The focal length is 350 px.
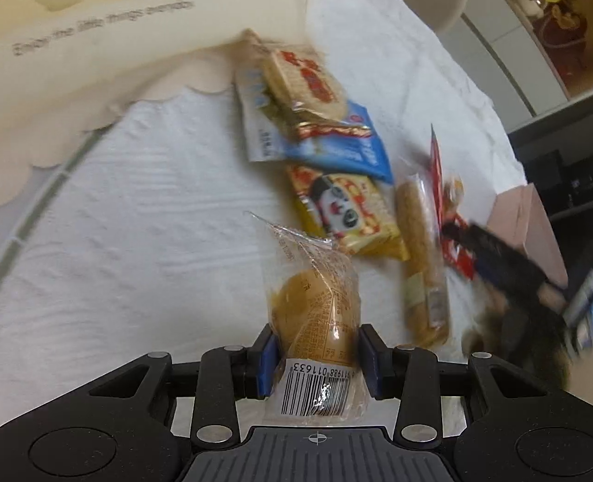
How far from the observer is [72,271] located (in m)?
0.149

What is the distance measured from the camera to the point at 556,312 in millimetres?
200

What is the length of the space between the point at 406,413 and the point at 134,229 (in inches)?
6.39

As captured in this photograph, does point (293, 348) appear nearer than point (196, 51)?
Yes

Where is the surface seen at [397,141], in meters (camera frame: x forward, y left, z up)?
(0.346, -0.107, 0.106)

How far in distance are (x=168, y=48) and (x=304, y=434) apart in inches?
8.85

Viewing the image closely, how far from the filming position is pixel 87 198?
6.38 inches

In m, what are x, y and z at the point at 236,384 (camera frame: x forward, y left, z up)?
(0.096, 0.018, -0.042)

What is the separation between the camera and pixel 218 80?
0.227 metres

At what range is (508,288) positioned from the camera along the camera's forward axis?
0.237 m

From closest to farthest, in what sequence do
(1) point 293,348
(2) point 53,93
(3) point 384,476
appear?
(3) point 384,476, (1) point 293,348, (2) point 53,93

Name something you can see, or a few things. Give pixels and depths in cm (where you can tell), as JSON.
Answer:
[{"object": "cream printed box", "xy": [97, 12], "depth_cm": 13.4}, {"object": "blue pack", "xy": [338, 147], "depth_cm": 25.5}, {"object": "long cracker bar", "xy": [422, 268], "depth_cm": 27.9}, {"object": "yellow panda pack", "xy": [345, 214], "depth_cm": 23.4}, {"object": "clear-wrapped yellow pastry", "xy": [315, 309]}]

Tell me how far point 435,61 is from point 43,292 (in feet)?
1.995

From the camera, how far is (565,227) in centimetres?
183.2

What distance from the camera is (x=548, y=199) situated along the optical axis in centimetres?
185.4

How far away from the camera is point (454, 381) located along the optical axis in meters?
0.086

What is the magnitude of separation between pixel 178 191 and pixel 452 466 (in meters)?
0.189

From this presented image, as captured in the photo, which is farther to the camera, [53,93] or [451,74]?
[451,74]
